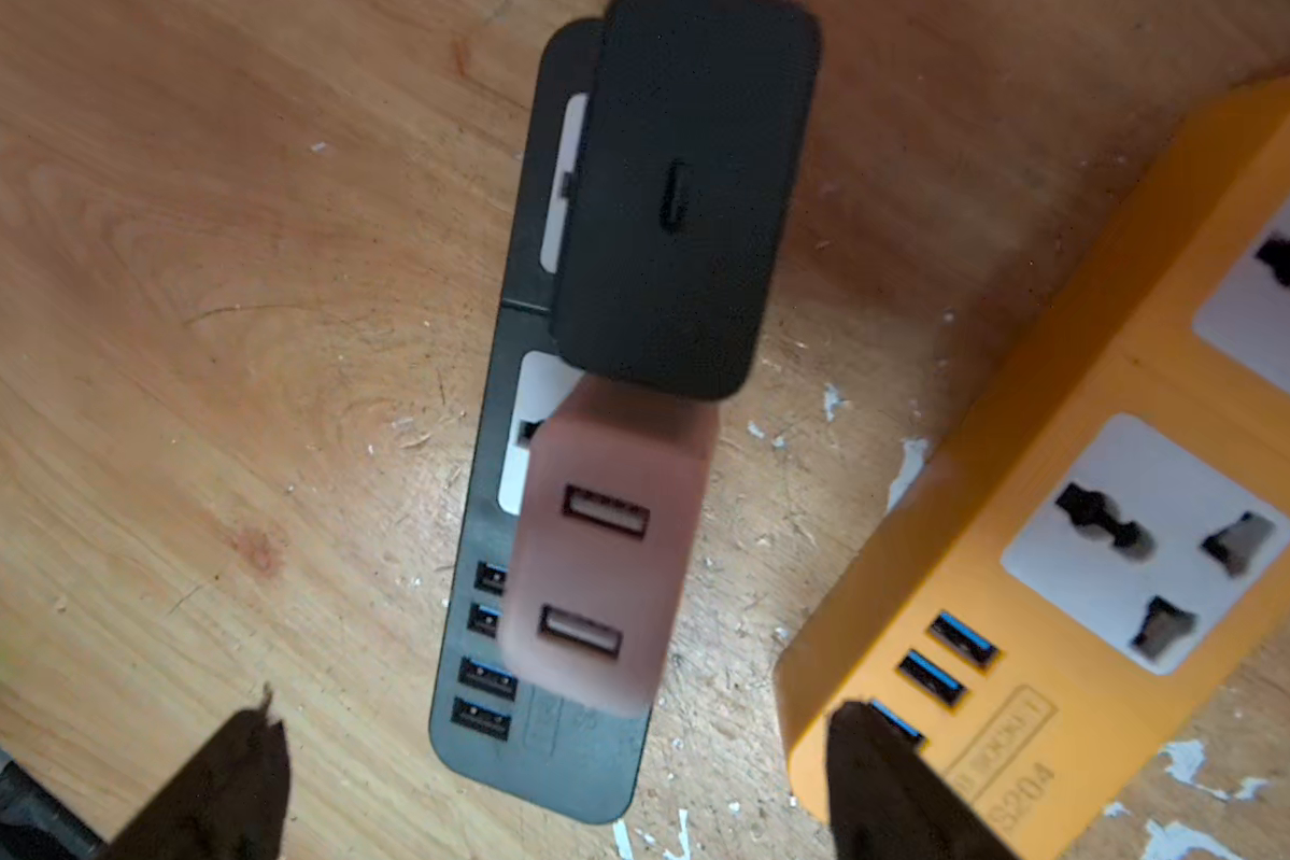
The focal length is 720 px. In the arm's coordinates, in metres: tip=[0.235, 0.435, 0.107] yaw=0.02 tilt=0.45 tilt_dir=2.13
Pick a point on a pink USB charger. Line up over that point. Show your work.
Pink USB charger: at (604, 552)
Where the gripper would land: (577, 688)
Gap right in the image ~ 0.003 m
Gap up in the image ~ 0.020 m
Image right, in the arm's axes = (cos(yaw), sin(yaw)) = (cos(0.02), sin(0.02)) = (1.000, 0.020)
Image up, in the arm's axes = (-sin(yaw), cos(yaw)) = (-0.020, 1.000)
Move = gap right * image right + gap up * image up = 0.003 * (1.000, 0.020) + 0.020 * (-0.020, 1.000) = (0.003, 0.020) m
Goal = tip + move = (0.235, 0.435) + (0.003, 0.020) = (0.238, 0.455) m
Distance to move = sqrt(0.003**2 + 0.020**2) = 0.02022 m
Lined up already (within 0.02 m)? 0.02022 >= 0.02, so no
